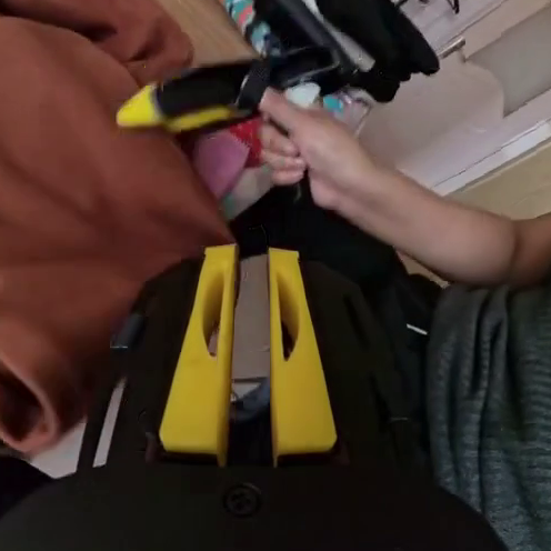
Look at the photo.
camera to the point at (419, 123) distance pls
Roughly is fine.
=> 2047 millimeters
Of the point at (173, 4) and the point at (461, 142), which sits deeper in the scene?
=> the point at (461, 142)
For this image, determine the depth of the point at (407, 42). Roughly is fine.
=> 608 millimeters
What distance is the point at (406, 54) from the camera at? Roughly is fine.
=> 635 millimeters
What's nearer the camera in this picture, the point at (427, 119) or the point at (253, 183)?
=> the point at (253, 183)
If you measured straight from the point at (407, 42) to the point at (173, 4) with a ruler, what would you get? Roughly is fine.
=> 556 millimeters
